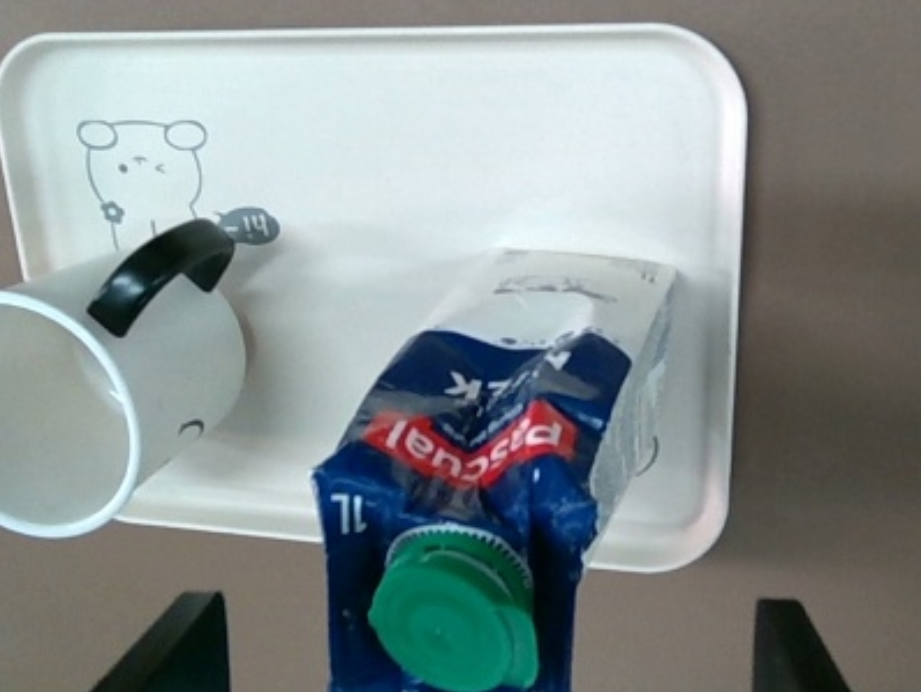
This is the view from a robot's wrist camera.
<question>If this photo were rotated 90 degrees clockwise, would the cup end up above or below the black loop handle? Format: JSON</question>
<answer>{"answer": "above"}</answer>
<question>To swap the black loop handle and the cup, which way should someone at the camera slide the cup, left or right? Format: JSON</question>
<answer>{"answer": "right"}</answer>
